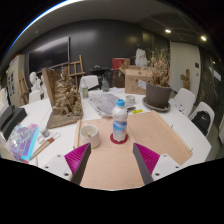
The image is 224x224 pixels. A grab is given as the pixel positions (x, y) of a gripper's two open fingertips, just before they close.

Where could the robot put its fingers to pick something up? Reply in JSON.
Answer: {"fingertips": [[109, 107], [130, 106]]}

